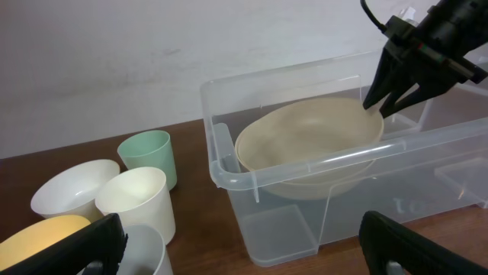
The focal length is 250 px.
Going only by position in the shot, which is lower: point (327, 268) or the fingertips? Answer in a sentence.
Point (327, 268) is lower in the shot.

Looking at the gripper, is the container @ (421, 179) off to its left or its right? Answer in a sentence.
From the hand's current position, the container @ (421, 179) is to the right.

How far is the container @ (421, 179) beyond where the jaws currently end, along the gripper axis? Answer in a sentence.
For the fingertips to be even with the container @ (421, 179), the arm must advance 13.3 centimeters.

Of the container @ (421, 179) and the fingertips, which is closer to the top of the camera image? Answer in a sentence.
The container @ (421, 179) is closer to the top edge than the fingertips.

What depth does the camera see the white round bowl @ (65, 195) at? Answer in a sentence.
From where the picture was taken, the white round bowl @ (65, 195) is about 39.7 centimeters away.

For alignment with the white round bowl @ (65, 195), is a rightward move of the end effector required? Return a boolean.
false

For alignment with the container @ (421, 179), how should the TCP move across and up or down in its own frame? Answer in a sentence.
To line the gripper up with the container @ (421, 179) in its own frame, it should move 17.8 centimeters right and 7.4 centimeters down.

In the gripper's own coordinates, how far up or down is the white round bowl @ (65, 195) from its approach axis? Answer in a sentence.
The up/down offset of the white round bowl @ (65, 195) from the tool axis, in gripper coordinates, is 18.6 centimeters down.

